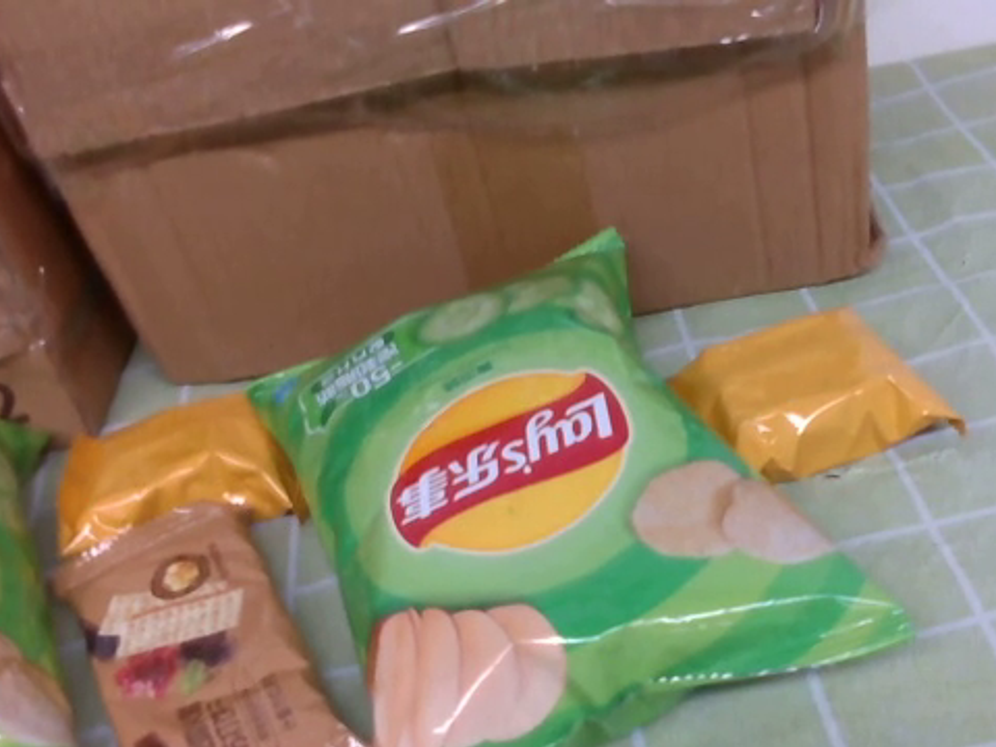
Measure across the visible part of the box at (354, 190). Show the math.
Physical size: about 27.3 cm
Opposite edges: (63, 190), (868, 190)
Size in pixels = 868 - 63 = 805 px
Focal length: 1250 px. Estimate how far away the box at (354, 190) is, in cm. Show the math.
Distance from the camera = focal length * physical size / size in pixels = 1250 * 27.3 / 805 = 42.4 cm
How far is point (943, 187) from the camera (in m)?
0.506
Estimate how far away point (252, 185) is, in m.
0.426
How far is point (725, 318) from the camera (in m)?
0.461
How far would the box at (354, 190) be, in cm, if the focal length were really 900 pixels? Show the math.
Distance from the camera = focal length * physical size / size in pixels = 900 * 27.3 / 805 = 30.5 cm
